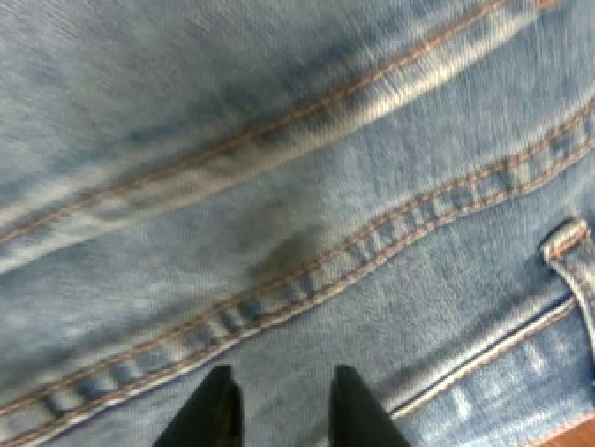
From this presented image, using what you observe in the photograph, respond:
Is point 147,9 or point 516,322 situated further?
point 516,322

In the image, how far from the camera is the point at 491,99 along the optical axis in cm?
17.4

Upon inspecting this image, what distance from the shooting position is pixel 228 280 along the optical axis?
0.170 m

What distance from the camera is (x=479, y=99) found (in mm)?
172

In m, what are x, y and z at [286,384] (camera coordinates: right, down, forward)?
(-0.004, 0.053, 0.194)

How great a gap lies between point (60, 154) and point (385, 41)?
3.47 inches

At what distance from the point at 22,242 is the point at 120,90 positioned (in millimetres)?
45

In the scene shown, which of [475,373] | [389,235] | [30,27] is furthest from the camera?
[475,373]

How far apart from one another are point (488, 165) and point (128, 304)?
0.118 meters

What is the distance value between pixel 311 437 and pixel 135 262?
3.82 inches

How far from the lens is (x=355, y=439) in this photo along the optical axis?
0.070m

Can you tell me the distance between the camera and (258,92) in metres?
0.146

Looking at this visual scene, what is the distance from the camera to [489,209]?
19.2cm

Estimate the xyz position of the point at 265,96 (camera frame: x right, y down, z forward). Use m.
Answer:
(-0.008, -0.033, 0.147)

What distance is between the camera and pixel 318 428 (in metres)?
0.208

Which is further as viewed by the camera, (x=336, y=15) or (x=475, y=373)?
(x=475, y=373)

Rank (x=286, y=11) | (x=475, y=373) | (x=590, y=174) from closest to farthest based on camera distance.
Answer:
1. (x=286, y=11)
2. (x=590, y=174)
3. (x=475, y=373)

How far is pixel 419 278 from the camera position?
0.195 metres

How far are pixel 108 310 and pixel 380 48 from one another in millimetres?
103

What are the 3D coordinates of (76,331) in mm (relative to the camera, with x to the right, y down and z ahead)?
(-61, 30, 159)

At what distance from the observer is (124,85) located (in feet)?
0.435

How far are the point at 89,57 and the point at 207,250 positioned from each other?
6.1 cm

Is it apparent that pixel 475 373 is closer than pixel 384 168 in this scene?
No
